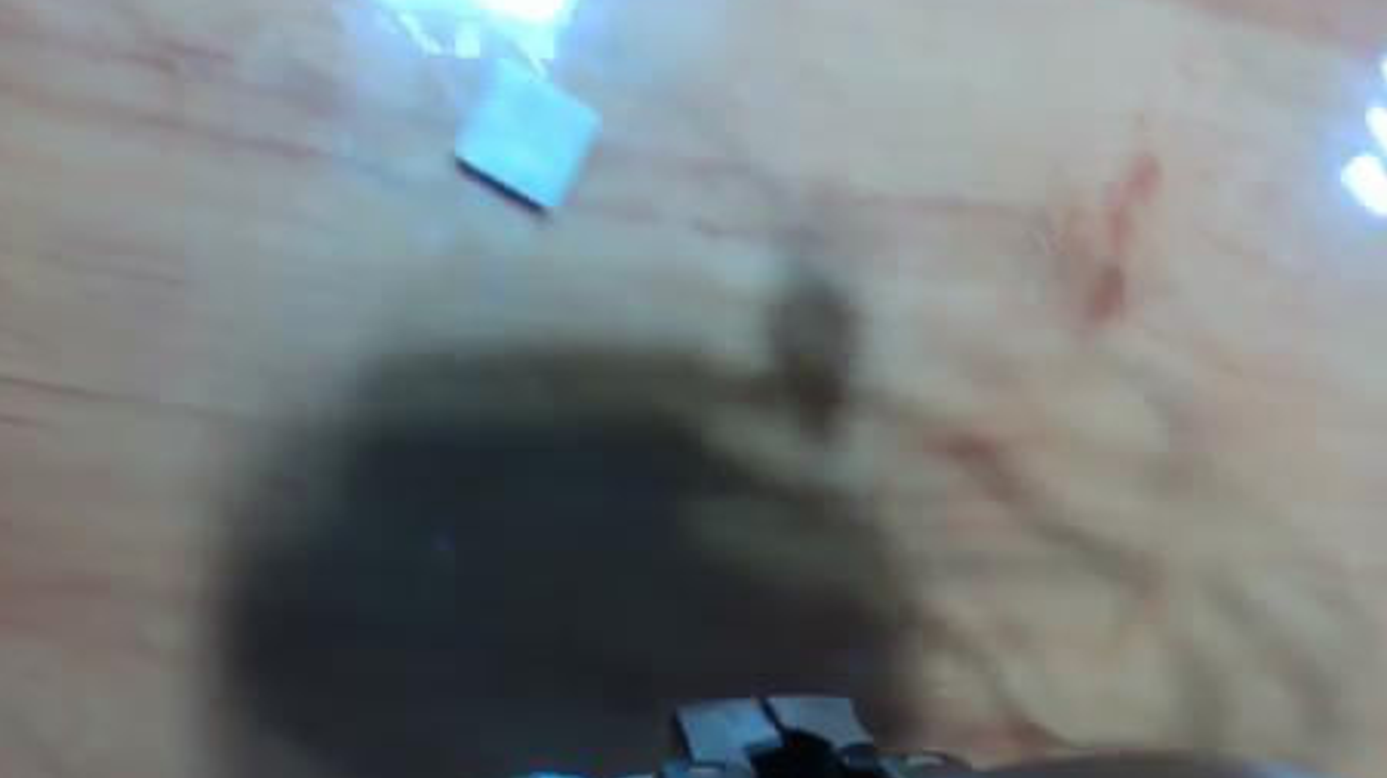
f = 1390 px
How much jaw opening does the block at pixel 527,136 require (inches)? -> approximately 1.3 in
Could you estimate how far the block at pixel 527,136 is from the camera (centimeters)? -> approximately 39.2 cm
